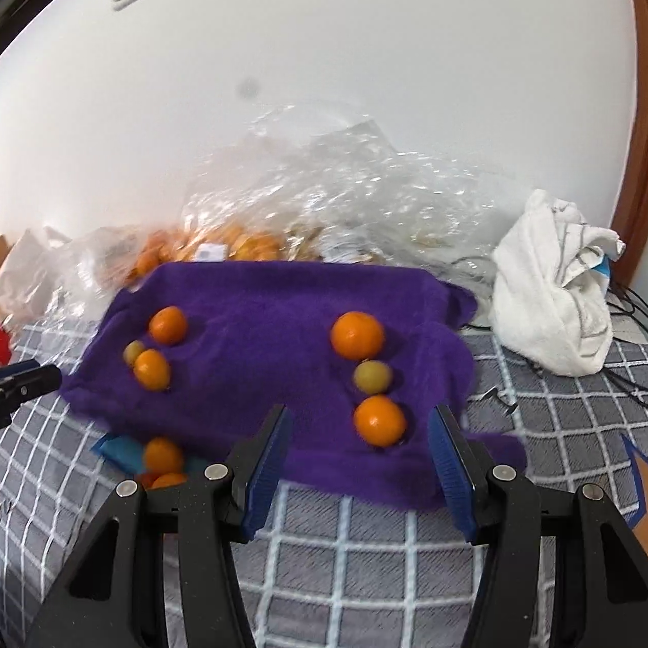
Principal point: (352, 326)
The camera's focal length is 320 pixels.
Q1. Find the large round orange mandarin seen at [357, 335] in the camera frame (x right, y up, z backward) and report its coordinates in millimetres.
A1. (-1, -3, -247)

